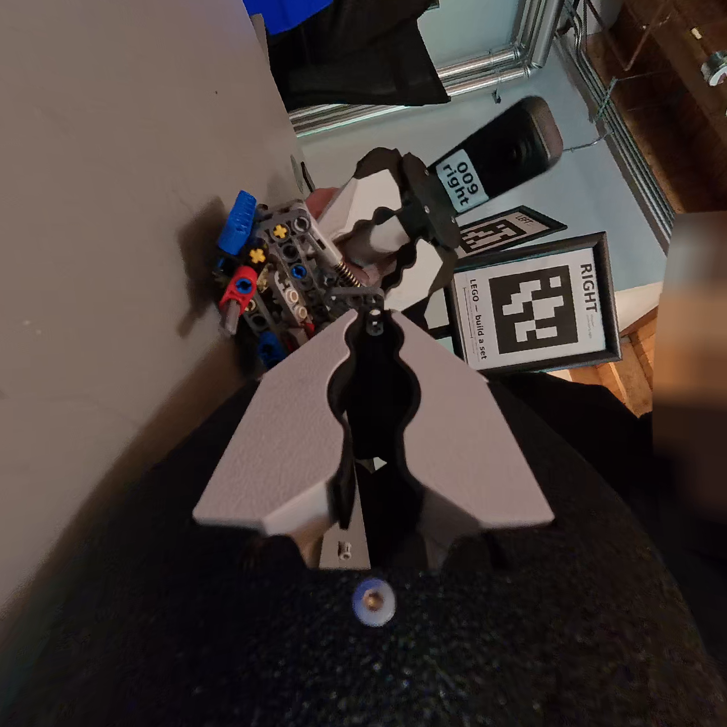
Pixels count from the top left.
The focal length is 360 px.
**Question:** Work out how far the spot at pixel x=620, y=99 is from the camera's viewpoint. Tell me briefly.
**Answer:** Looking through the camera, the spot at pixel x=620, y=99 is about 298.7 cm away.

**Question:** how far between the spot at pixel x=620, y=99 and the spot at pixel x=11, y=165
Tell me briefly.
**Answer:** The distance from the spot at pixel x=620, y=99 to the spot at pixel x=11, y=165 is 434.5 cm.

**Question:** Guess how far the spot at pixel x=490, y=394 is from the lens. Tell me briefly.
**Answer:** From where the picture was taken, the spot at pixel x=490, y=394 is about 9.1 cm away.

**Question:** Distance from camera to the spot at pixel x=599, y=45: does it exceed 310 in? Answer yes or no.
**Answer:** no

